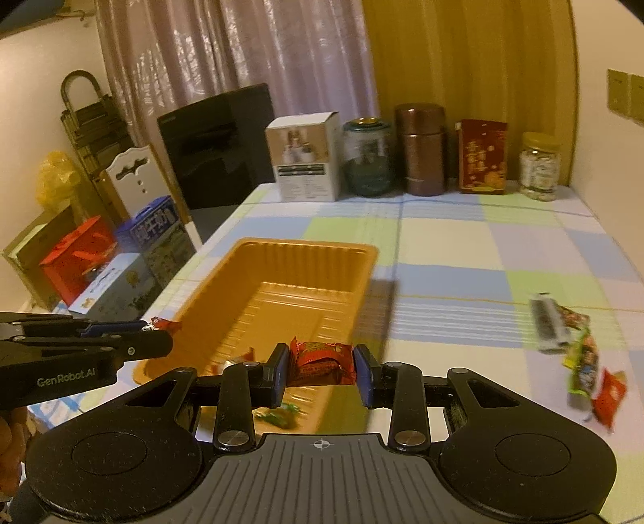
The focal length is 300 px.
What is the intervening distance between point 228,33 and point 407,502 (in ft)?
6.030

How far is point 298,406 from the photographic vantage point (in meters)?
0.295

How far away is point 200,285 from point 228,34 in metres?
1.582

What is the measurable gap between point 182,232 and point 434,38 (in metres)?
0.976

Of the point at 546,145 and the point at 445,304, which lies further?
the point at 546,145

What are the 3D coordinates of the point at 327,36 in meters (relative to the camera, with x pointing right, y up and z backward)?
(0.034, 1.175, -1.113)

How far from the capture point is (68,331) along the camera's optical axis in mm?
160

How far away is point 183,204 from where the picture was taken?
1.025 m

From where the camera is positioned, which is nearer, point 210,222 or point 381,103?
point 381,103

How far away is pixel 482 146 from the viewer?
51.3 cm

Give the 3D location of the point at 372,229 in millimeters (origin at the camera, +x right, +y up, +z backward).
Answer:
(95, 91, -543)

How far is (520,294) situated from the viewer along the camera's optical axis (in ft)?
1.153

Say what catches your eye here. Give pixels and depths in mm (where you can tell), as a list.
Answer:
- orange plastic tray (305, 251): 419 mm
- red snack packet (322, 360): 133 mm
- red wrapper (246, 356)
- green wrapper (281, 415): 276 mm

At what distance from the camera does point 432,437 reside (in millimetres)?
225

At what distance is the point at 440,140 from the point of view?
541 millimetres

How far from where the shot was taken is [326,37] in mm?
1119

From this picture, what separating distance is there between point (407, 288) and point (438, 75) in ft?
1.621

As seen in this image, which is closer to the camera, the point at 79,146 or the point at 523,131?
the point at 523,131
